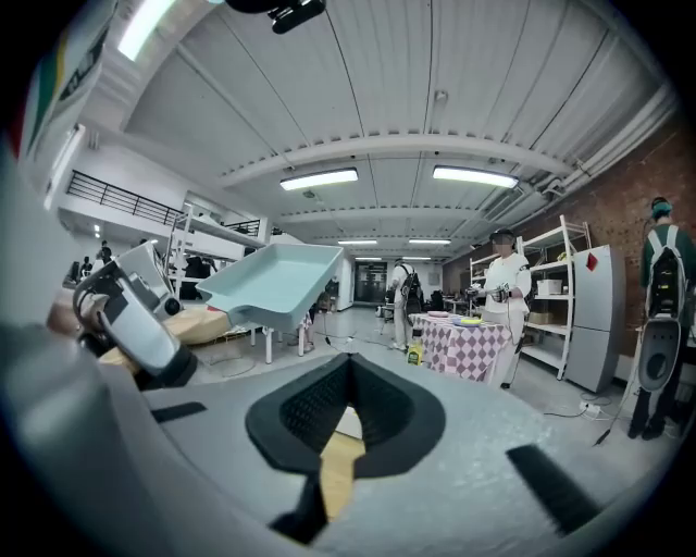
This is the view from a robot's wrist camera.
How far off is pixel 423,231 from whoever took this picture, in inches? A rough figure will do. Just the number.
186
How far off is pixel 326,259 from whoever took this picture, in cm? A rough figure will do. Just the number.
32
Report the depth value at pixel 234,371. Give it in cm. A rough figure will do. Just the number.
156
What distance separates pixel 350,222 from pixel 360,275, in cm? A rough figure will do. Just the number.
229
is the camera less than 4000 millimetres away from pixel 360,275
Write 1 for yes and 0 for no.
0
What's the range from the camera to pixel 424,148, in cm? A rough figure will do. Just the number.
159
